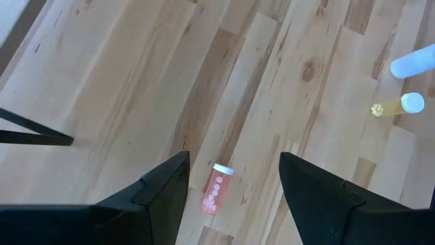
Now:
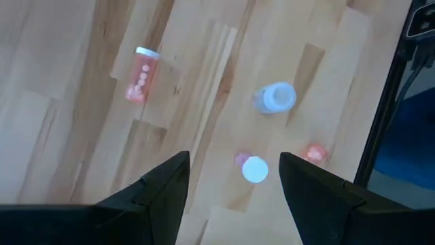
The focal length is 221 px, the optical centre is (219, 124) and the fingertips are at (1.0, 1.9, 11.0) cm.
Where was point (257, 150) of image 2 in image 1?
out of view
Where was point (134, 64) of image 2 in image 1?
[209, 176]
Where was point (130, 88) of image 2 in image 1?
[204, 198]
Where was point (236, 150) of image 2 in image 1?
out of view
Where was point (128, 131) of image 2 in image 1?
[197, 239]
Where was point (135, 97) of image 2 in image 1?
[209, 207]
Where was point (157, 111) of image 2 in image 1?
[226, 219]
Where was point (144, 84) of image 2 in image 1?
[217, 194]
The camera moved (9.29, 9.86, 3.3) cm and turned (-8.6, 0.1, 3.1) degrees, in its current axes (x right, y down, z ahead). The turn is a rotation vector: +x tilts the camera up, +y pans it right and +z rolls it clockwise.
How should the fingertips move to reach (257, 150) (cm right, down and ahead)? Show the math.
Same point in image 1: out of view, so can't triangulate
Depth ≈ 29.9 cm
Right of the camera ≈ 5.3 cm
Down from the camera ≈ 3.5 cm
From the fingertips = (right, down, depth) − fingertips = (5.3, 3.5, 29.9) − (1.0, 1.9, 11.0) = (4.3, 1.6, 18.9) cm
Would closing now pinch that exact spot? no
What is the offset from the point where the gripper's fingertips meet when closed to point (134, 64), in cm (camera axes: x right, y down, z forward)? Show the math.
Same point in image 1: (209, 176)
Lens distortion: small
Without the rotation = (209, 176) rotated by (8.6, -0.1, -3.1) degrees = (211, 142)
Parallax in y = 142 − 64 = 78 px
Pixels from centre = 142 − 124 = 18 px
Depth = (focal length × move down − pixels from centre × move ahead) ÷ parallax = (221 × 9.86 − 18 × 3.3) ÷ 78 = (2179.06 − 59.4) ÷ 78 = 2119.66 ÷ 78 = 27.2 cm
Right of the camera = (x − centre x) × depth ÷ focal length = (134 − 219) × 27.2 ÷ 221 = -10.5 cm
Down from the camera = (y − centre y) × depth ÷ focal length = (64 − 124) × 27.2 ÷ 221 = -7.4 cm
From the fingertips = (right, down, depth) − fingertips = (-10.5, -7.4, 27.2) − (1.0, 1.9, 11.0) = (-11.5, -9.3, 16.2) cm
Would closing now pinch that exact spot? no
